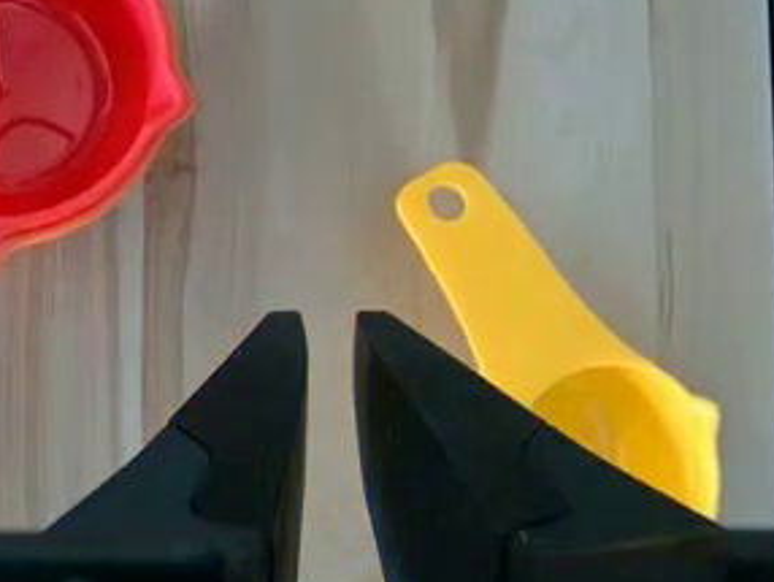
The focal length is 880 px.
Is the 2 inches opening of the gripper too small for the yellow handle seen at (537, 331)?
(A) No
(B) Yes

A

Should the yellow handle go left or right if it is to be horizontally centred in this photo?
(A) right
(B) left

B

